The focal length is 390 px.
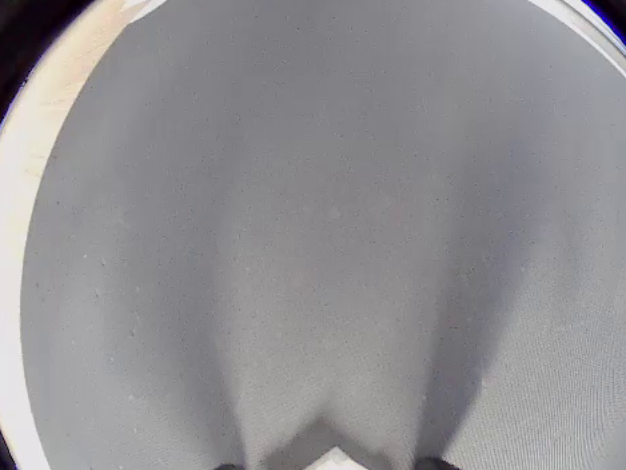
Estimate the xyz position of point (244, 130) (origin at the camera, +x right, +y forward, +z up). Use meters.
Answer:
(-0.016, 0.083, 0.025)

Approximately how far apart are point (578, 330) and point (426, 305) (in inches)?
1.68

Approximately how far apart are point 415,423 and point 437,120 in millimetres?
68

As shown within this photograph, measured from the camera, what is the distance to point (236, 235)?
80 mm

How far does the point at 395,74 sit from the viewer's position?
0.263 feet

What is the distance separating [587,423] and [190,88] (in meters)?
0.15

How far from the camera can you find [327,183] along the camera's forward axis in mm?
79

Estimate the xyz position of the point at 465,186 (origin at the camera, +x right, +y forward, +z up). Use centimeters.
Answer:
(3.2, 7.5, 1.1)

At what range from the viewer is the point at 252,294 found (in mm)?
78

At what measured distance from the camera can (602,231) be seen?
0.226 ft

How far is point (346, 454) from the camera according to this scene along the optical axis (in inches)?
2.80

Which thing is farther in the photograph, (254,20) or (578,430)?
(254,20)

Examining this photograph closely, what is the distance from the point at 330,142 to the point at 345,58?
2.5 cm

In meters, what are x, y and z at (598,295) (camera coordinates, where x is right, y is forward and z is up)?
(0.072, 0.067, -0.012)

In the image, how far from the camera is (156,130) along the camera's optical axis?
0.09m

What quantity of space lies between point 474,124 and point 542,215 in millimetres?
26

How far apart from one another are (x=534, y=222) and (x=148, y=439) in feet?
0.37

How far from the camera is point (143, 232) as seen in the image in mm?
84

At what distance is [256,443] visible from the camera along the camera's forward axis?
75 millimetres

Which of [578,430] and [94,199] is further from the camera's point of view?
[94,199]
